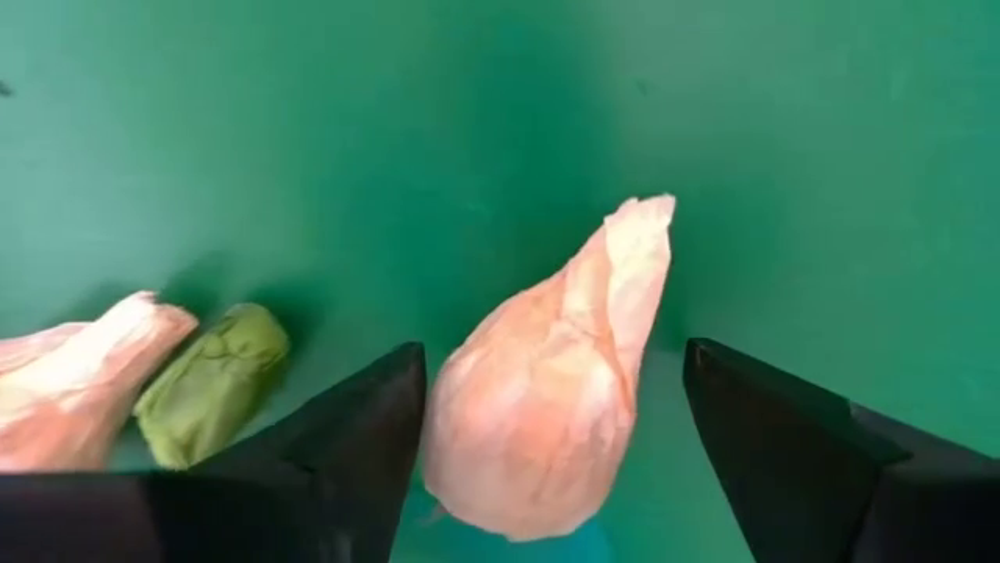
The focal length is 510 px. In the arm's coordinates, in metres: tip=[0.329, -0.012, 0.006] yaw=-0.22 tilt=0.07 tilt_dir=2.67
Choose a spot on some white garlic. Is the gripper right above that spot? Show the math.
White garlic: at (547, 391)
Spot straight below the gripper: (548, 369)
Offset right in the image ≈ -0.001 m
Offset up in the image ≈ 0.008 m, ignoring height (the point only appears below the landing spot because of the viewpoint)
Image right, in the arm's axes = (cos(yaw), sin(yaw)) = (cos(-0.22), sin(-0.22)) = (0.976, -0.218)
Image up, in the arm's axes = (-sin(yaw), cos(yaw)) = (0.218, 0.976)
Move = offset right · image right + offset up · image up = -0.001 · (0.976, -0.218) + 0.008 · (0.218, 0.976) = (0.001, 0.008) m
New position = tip + move = (0.329, -0.012) + (0.001, 0.008) = (0.330, -0.004) m
Length of the move = √(0.001² + 0.008²) = 0.008 m
Lined up (within 0.02 m)? 0.008 < 0.02, so yes
